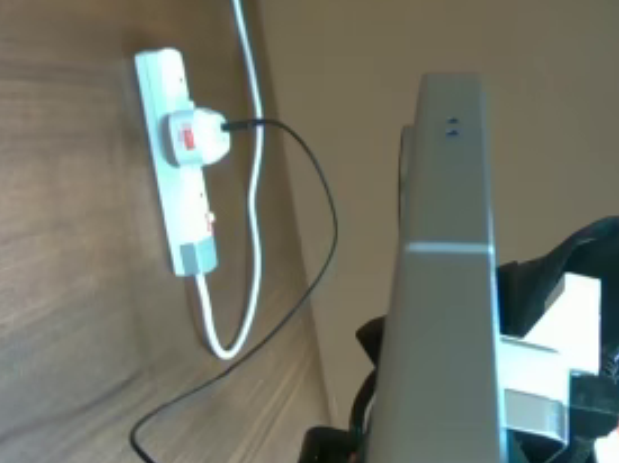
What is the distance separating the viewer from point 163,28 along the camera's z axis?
722 mm

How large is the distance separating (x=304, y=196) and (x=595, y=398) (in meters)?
0.917

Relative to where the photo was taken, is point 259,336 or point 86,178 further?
point 259,336

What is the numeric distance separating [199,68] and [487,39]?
0.416m

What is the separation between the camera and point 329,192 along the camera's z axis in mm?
1073

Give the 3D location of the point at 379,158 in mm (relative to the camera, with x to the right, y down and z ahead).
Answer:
(103, -105, 1047)

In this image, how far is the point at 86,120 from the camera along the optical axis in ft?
1.885

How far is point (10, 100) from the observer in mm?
493

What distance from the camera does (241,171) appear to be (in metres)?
0.889

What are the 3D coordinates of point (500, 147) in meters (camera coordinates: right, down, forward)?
(0.272, -0.120, 1.007)

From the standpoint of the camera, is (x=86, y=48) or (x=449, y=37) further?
(x=449, y=37)

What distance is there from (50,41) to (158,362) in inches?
10.40

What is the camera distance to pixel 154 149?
0.671 meters

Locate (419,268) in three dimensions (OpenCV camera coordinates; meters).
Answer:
(0.013, 0.004, 0.083)

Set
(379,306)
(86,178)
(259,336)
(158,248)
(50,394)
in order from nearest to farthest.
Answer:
(50,394) < (86,178) < (158,248) < (259,336) < (379,306)

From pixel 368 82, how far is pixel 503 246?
0.306 m

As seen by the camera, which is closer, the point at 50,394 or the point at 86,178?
the point at 50,394

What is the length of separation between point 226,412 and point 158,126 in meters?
0.290

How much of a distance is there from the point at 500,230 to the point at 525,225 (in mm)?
36

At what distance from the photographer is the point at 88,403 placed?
53.7 centimetres

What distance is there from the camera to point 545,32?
966mm

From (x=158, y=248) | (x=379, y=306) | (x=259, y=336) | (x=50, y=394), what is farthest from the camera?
(x=379, y=306)

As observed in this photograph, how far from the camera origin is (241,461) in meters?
0.781
